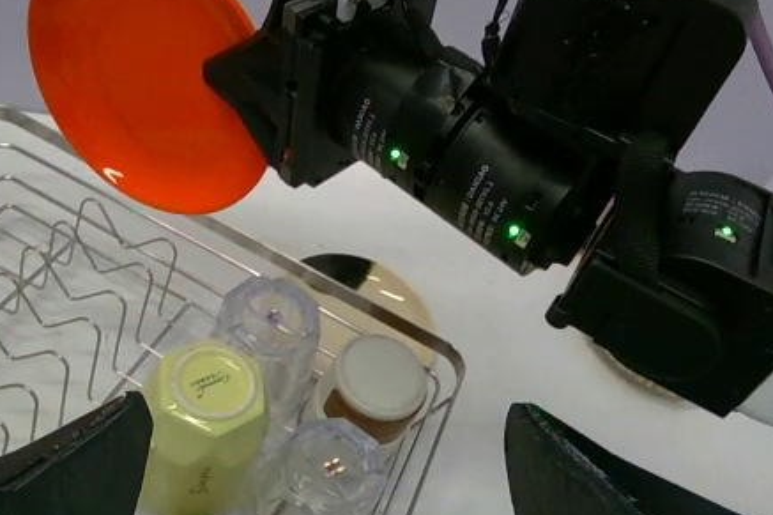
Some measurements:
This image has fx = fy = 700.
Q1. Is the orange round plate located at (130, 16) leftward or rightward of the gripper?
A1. Left, I think.

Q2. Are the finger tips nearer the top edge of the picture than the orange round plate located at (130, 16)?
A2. No.

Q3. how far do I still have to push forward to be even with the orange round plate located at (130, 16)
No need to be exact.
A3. Still 27 centimetres.

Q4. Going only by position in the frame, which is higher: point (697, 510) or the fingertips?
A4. The fingertips are higher in the frame.

